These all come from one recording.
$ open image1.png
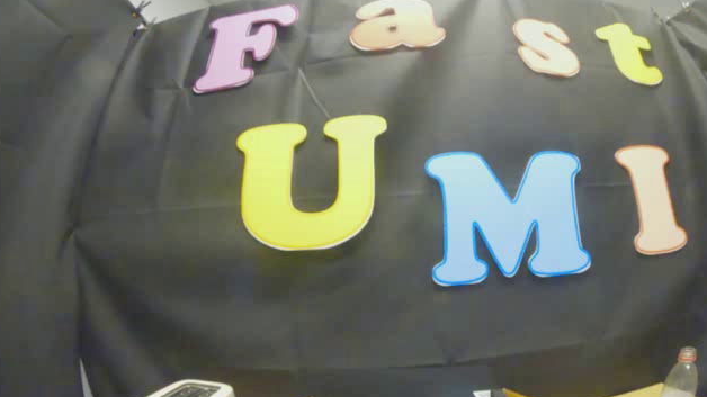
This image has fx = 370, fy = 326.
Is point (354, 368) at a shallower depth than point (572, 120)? yes
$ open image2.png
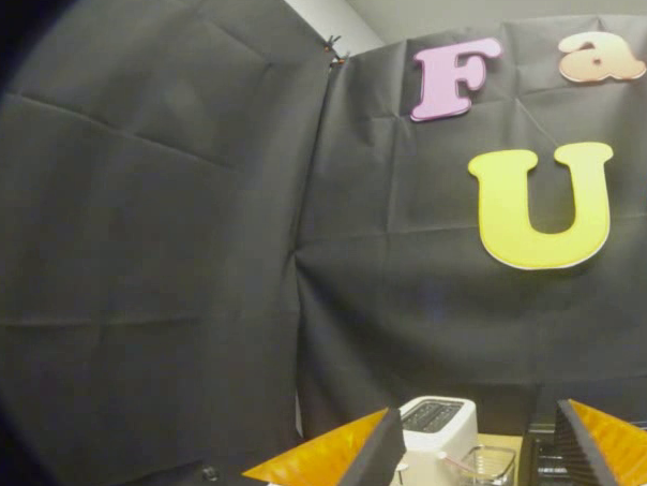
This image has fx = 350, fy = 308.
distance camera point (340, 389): 867 mm
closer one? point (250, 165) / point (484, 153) point (484, 153)
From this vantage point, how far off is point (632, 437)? 62 mm
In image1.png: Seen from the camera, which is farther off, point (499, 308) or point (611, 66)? point (611, 66)
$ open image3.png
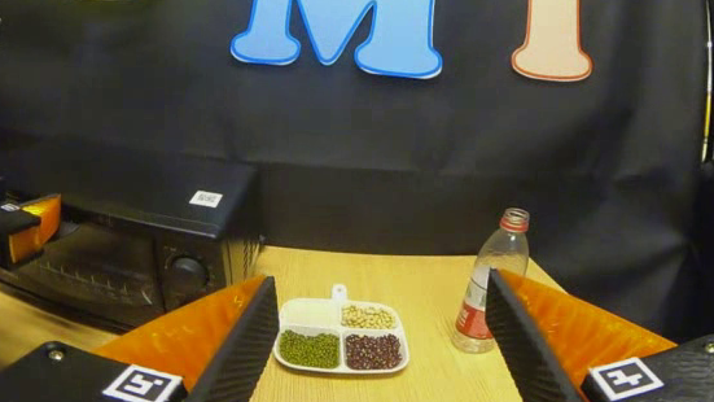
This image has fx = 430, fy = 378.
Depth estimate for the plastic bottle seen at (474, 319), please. 454 mm
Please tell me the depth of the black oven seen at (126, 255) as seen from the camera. 364 mm
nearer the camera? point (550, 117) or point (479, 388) point (479, 388)
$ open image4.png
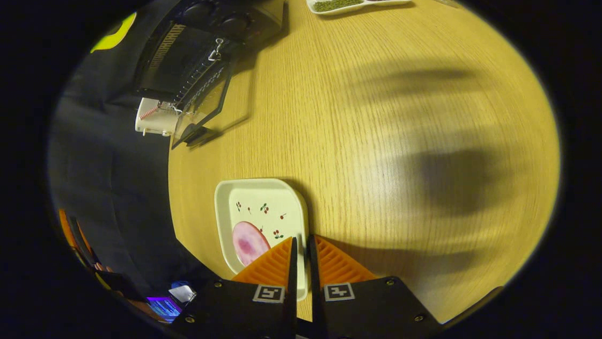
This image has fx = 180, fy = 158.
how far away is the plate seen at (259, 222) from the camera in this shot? 175 mm
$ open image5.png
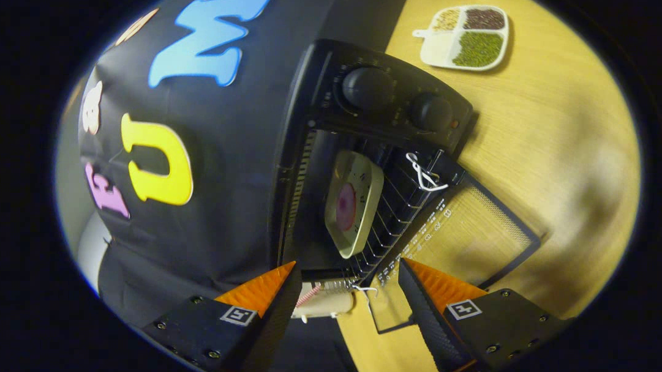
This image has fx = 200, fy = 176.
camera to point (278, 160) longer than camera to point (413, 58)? no
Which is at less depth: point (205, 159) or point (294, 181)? point (294, 181)
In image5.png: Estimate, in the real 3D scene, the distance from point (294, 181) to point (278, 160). 27 mm
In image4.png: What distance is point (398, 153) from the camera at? 104 mm
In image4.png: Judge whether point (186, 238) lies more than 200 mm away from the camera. yes
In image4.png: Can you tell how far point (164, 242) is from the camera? 614 mm
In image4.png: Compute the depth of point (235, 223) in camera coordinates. 202 mm
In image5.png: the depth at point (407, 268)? 118 mm
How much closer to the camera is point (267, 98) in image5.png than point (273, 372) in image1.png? 258 mm
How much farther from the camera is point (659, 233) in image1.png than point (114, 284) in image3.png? 252 mm
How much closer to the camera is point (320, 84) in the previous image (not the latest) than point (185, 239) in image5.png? 425 mm
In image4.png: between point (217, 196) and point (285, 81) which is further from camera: point (217, 196)
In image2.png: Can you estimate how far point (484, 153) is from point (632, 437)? 831 mm
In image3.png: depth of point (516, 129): 685 mm
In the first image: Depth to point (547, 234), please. 693 mm
